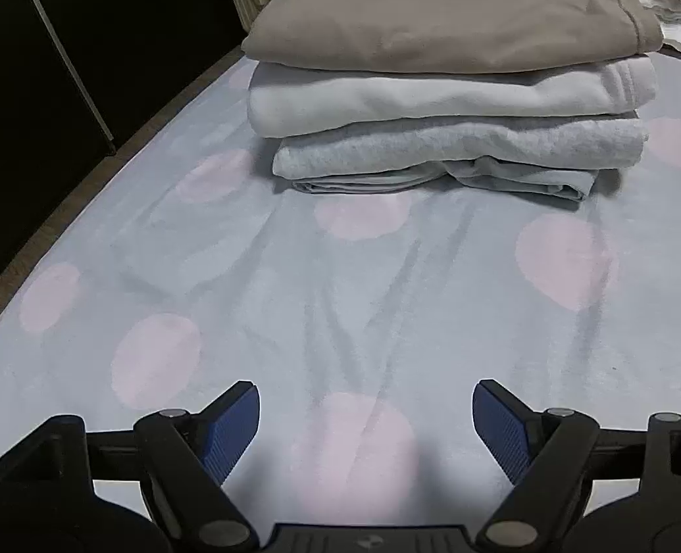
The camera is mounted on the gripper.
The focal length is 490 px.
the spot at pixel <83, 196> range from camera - 1.307 metres.
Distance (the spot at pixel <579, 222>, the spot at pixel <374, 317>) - 0.149 metres.
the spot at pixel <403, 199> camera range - 0.339 metres.
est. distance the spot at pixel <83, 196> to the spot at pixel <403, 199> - 1.279 metres.
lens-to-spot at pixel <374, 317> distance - 0.285 metres.
